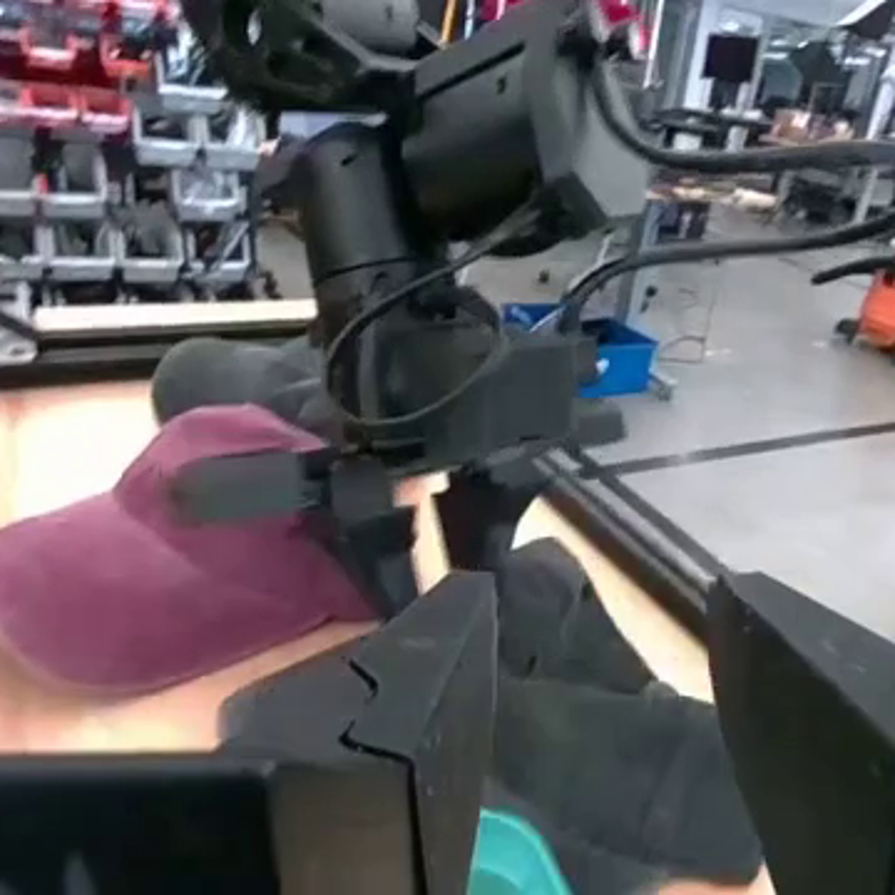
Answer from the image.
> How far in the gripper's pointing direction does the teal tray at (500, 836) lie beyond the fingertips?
About 0.072 metres.
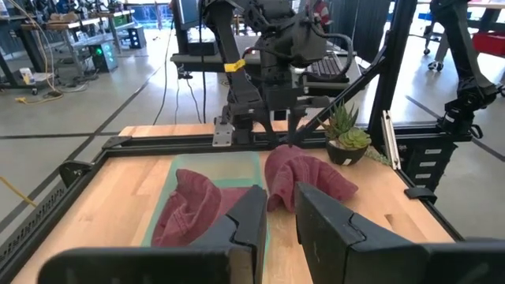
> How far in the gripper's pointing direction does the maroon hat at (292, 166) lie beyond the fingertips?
About 0.381 metres.
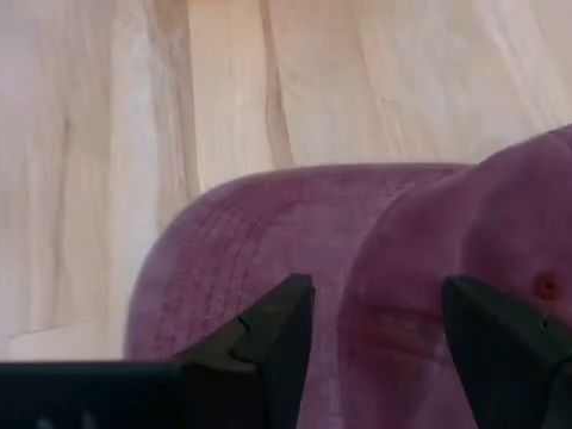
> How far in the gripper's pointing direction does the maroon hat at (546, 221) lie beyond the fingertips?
About 0.013 metres.
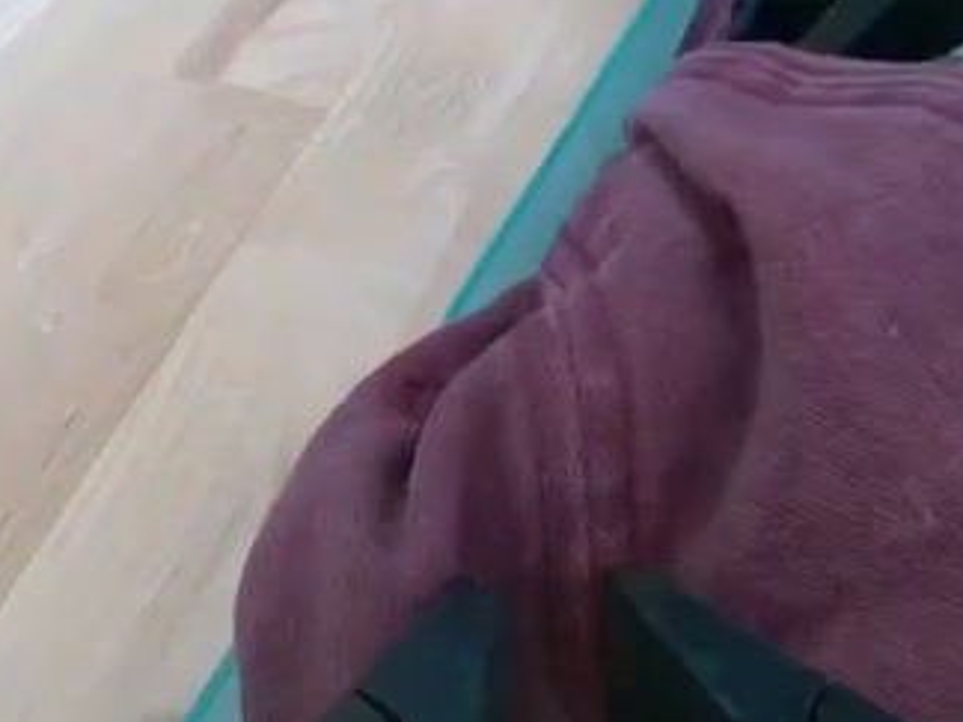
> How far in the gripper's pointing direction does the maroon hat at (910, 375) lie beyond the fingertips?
About 0.013 metres.
